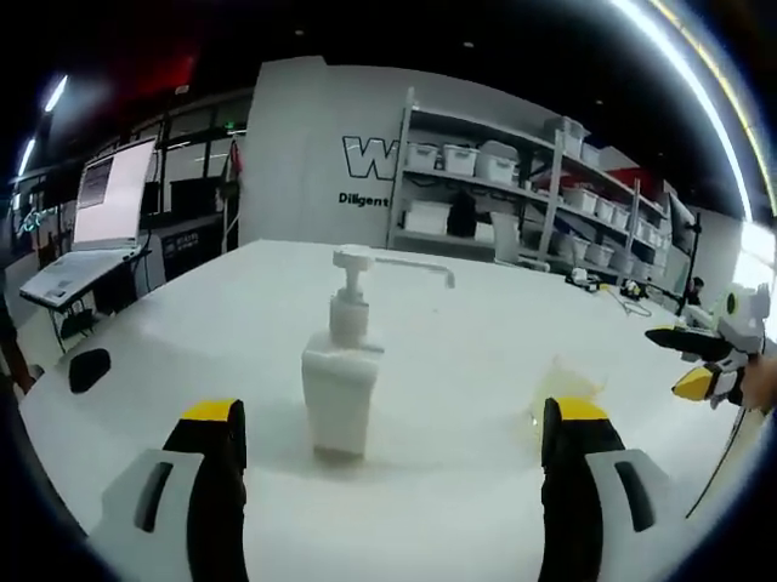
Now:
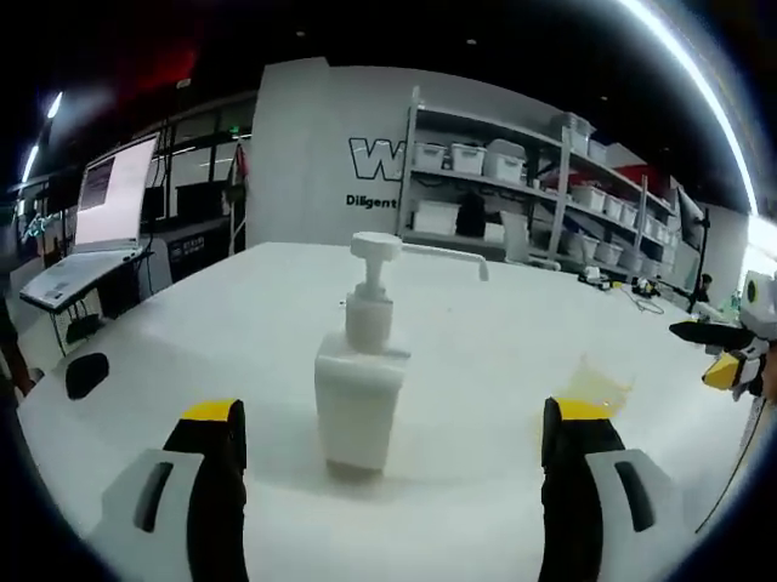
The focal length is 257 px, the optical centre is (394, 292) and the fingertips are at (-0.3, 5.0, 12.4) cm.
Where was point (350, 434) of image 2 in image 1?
[334, 421]
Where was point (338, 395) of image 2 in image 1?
[323, 387]
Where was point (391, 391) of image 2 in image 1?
[368, 382]
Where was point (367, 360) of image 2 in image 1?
[347, 355]
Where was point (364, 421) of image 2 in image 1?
[346, 410]
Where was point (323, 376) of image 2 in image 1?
[309, 369]
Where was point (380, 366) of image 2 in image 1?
[358, 360]
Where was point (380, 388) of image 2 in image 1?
[358, 380]
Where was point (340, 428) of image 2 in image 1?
[326, 417]
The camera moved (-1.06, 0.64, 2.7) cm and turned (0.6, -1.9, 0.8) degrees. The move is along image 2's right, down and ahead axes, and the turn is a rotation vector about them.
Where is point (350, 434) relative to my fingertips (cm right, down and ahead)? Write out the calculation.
Same point in image 1: (334, 421)
Lens distortion: too large to triangulate
Depth: about 16.8 cm
Right of the camera: about -3.3 cm
Down from the camera: about 10.6 cm
From the fingertips = (right, down, depth) - fingertips = (-3.3, 10.6, 16.8) - (-0.3, 5.0, 12.4) = (-3.0, 5.6, 4.4) cm
If I closed now, would that point be between the fingertips? no
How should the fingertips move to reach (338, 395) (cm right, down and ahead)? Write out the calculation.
Same point in image 1: (323, 387)
Lens distortion: small
Corrected for the turn = (323, 387) rotated by (-0.6, 1.9, -0.8) degrees = (333, 390)
Shift in x = 333 - 338 = -5 px, too small to triangulate
Depth: about 15.8 cm
Right of the camera: about -3.7 cm
Down from the camera: about 6.9 cm
From the fingertips = (right, down, depth) - fingertips = (-3.7, 6.9, 15.8) - (-0.3, 5.0, 12.4) = (-3.4, 1.9, 3.4) cm
If I closed now, would that point be between the fingertips? no
